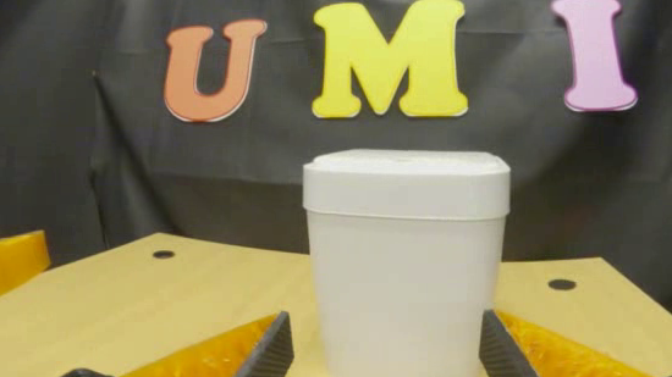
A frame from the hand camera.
Along the viewing direction, how far away is pixel 287,9?
1) 89.2cm
2) 159.6cm
-> 1
What's the distance to pixel 350,311 from the camera position?
1) 75.0cm
2) 39.9cm
-> 2
Looking at this photo, what's the depth of pixel 565,309?
1) 25.8cm
2) 54.5cm
-> 2
How far does the camera sit from pixel 304,120?
1) 90.7cm
2) 152.7cm
-> 1
Who's farther from the camera here, pixel 468,330 or pixel 499,134?
1) pixel 499,134
2) pixel 468,330
-> 1
If I'm looking through this camera, how far away is pixel 386,51?
1) 82.3cm
2) 41.8cm
3) 29.7cm
4) 58.6cm
-> 1
What's the 3D distance pixel 350,311 to pixel 499,134?
1) 14.8cm
2) 28.9cm
3) 56.4cm
-> 3
how far is pixel 468,330 from pixel 304,120 in real life
1) 68.1cm
2) 35.3cm
3) 131.2cm
-> 1
